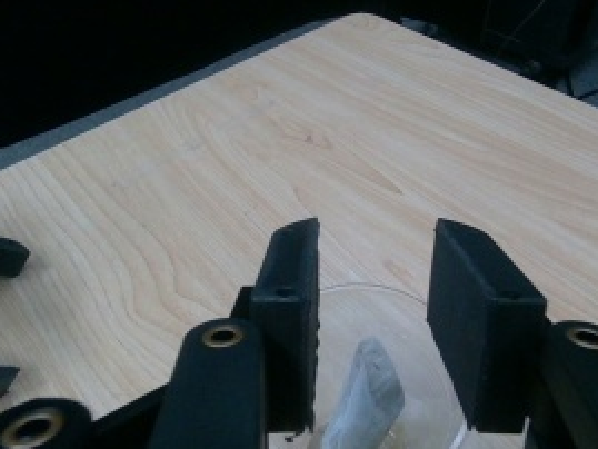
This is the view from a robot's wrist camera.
**If I'm looking through this camera, how far away is the spot at (23, 307)?
[1] 29.5 centimetres
[2] 43.4 centimetres**
1

**How far do you reckon the spot at (381, 243) is from the spot at (554, 212)?
[1] 4.0 centimetres
[2] 6.9 centimetres
[3] 12.1 centimetres
[4] 21.1 centimetres**
3

**What distance separates the spot at (23, 307) from the spot at (136, 230)?
[1] 25.2 centimetres
[2] 11.8 centimetres
[3] 17.3 centimetres
[4] 8.1 centimetres**
4

**quick check: the spot at (196, 341) or the spot at (167, 267) closer to cam?
[1] the spot at (167, 267)
[2] the spot at (196, 341)**
2

**Measure how far the spot at (196, 341) and the spot at (336, 263) are from each other.
[1] 47.9 centimetres
[2] 23.3 centimetres**
2

**Is distance camera to the spot at (381, 243) smaller than 20 centimetres?
[1] No
[2] Yes**
1

